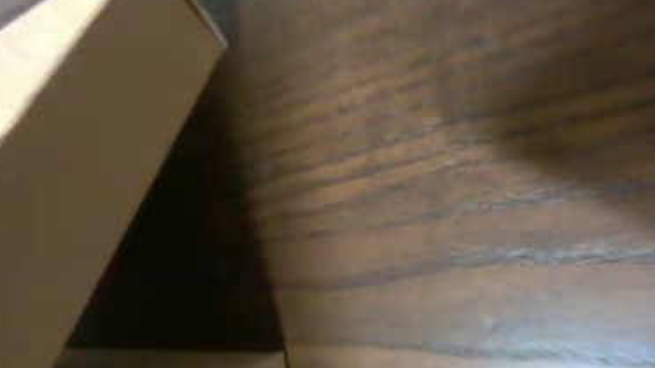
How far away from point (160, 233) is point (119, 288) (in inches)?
1.44

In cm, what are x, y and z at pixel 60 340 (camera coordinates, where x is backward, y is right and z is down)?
(-12.4, -6.0, 3.5)

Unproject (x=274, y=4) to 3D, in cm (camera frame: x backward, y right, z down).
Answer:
(-18.9, -1.8, -5.9)

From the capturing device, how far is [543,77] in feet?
0.473

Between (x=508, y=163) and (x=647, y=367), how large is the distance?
2.28 inches

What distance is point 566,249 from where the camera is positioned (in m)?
0.143

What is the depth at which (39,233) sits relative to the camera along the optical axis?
0.124 m

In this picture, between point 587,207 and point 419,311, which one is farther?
point 419,311

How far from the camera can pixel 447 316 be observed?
0.160 metres

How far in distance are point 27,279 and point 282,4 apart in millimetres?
116

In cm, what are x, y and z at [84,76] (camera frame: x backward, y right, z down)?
(-14.0, -6.1, -2.7)

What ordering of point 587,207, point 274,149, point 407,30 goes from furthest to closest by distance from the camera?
point 274,149 → point 407,30 → point 587,207

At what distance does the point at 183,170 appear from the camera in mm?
215

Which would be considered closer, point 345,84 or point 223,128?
point 345,84

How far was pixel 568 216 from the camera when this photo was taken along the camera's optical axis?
0.142 metres

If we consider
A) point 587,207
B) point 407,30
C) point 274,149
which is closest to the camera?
point 587,207

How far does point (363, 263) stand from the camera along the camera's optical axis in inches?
6.87

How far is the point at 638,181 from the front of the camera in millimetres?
134

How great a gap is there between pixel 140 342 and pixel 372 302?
0.374 feet

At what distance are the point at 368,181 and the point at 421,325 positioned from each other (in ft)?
0.147

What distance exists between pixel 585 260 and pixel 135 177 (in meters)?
0.117

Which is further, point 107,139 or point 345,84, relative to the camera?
point 345,84

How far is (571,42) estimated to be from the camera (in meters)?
0.141
